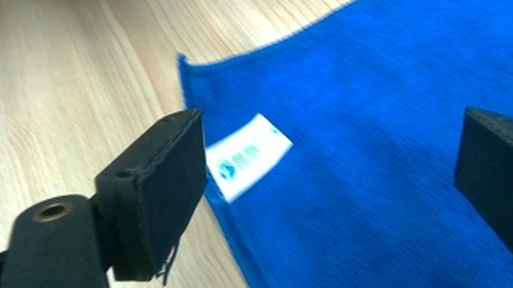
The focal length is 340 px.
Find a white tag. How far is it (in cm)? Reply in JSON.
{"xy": [241, 157], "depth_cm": 14.2}
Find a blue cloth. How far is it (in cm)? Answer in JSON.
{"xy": [498, 33], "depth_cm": 16.2}
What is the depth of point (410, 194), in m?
0.130
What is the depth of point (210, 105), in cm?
15.6
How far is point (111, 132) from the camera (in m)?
0.155
